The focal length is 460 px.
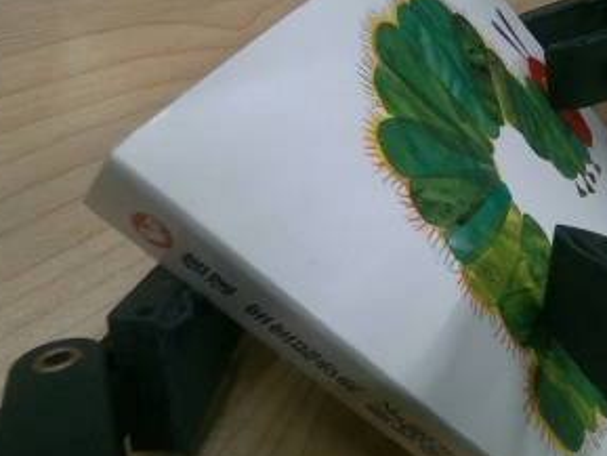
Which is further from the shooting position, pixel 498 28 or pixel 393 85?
pixel 498 28

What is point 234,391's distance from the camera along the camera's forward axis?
0.320ft

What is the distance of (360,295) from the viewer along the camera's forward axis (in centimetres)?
6.5

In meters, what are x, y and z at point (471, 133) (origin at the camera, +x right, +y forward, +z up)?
(0.040, 0.104, 0.022)

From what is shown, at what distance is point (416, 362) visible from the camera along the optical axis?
65 millimetres

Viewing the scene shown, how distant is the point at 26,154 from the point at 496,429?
11.5cm

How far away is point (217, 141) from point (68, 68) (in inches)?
3.57

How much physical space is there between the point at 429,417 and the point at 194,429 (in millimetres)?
34

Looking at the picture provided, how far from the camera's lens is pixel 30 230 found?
103 millimetres

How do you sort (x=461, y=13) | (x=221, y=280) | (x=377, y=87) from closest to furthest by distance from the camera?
1. (x=221, y=280)
2. (x=377, y=87)
3. (x=461, y=13)

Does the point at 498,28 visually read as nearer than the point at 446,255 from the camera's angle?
No

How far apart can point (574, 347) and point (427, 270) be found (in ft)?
0.106

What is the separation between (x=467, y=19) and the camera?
14.3 cm

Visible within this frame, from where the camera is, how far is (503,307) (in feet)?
0.269

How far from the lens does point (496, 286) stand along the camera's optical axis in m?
0.084

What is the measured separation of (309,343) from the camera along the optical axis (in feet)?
0.206

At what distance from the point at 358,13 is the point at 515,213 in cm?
5.7

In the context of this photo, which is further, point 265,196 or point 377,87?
point 377,87

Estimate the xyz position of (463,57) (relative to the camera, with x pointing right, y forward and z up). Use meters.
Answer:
(0.045, 0.125, 0.048)

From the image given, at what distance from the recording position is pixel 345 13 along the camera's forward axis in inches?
3.72

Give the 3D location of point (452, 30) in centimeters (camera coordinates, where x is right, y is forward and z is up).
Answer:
(4.3, 12.9, 5.7)

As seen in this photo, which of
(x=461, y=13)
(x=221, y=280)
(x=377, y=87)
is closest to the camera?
(x=221, y=280)

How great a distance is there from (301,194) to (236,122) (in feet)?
0.045
